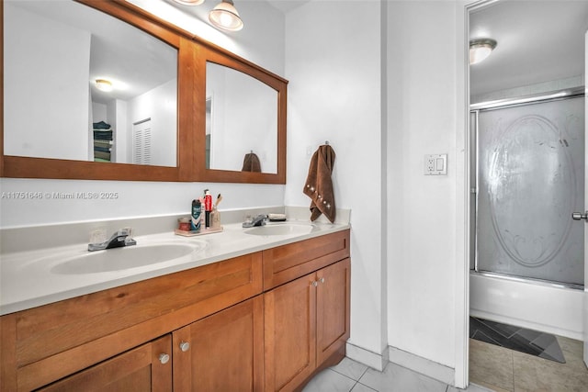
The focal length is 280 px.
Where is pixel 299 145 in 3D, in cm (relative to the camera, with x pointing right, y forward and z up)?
(4, 202, 37)

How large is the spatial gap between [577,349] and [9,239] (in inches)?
122

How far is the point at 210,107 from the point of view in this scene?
1605 mm

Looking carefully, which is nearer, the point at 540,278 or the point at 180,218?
the point at 180,218

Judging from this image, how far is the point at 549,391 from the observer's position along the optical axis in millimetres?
1449

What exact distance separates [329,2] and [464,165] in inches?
54.8

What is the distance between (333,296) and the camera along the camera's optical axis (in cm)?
162

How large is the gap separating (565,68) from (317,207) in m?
2.74

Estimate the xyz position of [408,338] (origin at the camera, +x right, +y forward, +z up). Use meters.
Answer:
(0.70, 1.68, -0.87)

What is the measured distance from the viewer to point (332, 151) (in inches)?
71.8

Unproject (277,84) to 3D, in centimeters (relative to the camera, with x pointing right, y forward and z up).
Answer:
(-12, 202, 82)

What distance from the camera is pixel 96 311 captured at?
69 cm

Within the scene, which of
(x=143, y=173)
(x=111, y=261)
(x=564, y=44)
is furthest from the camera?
(x=564, y=44)

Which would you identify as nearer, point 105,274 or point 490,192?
point 105,274

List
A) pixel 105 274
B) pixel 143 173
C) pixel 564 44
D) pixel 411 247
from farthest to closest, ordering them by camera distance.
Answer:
pixel 564 44, pixel 411 247, pixel 143 173, pixel 105 274

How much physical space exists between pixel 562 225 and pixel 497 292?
0.86m

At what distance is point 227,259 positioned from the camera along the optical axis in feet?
3.32

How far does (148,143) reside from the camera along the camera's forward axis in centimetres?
136

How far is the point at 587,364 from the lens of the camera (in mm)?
1594

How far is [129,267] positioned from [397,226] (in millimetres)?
1436

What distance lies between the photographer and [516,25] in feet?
6.52

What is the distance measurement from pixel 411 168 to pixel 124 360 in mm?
1602
